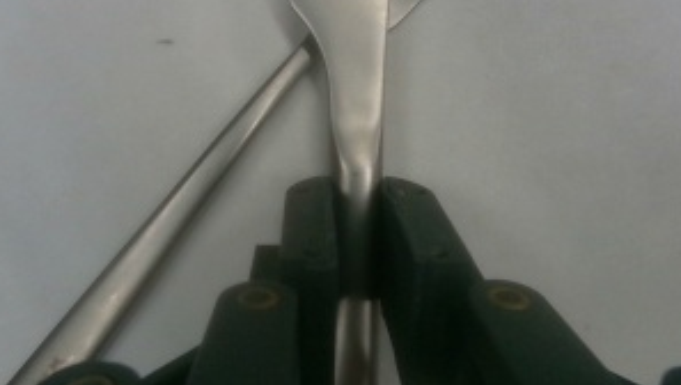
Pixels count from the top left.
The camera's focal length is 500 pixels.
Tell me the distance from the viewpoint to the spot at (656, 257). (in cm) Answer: around 11.7 cm
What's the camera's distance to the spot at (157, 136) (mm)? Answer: around 111 mm
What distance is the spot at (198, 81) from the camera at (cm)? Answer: around 11.1 cm
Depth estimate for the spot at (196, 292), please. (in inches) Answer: around 4.4 in
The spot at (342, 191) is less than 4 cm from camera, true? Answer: no
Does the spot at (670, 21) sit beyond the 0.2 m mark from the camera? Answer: no
